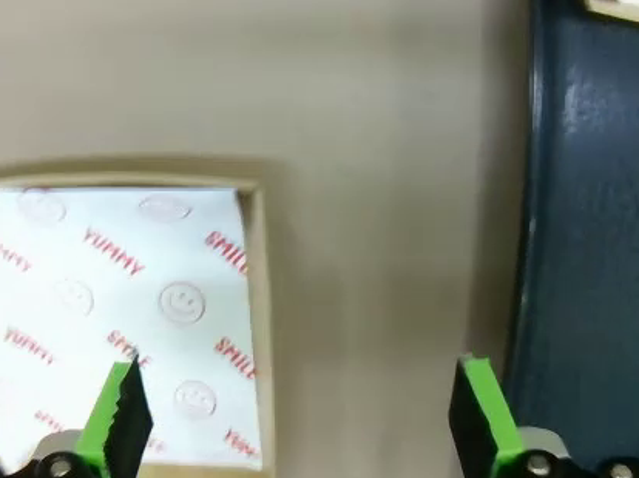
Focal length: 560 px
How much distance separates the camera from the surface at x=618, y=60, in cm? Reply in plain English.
The camera sees the surface at x=618, y=60 at a depth of 17.3 cm.
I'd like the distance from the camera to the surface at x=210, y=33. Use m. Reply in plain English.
Seen from the camera, the surface at x=210, y=33 lies at a depth of 0.181 m.
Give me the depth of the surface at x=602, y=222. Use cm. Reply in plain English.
The surface at x=602, y=222 sits 18.9 cm from the camera.
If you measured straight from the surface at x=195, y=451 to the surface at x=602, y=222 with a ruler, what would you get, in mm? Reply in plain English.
The distance of the surface at x=195, y=451 from the surface at x=602, y=222 is about 190 mm.
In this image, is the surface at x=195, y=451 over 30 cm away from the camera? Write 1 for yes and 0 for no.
0
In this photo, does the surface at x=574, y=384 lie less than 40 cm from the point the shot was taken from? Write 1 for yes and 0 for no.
1
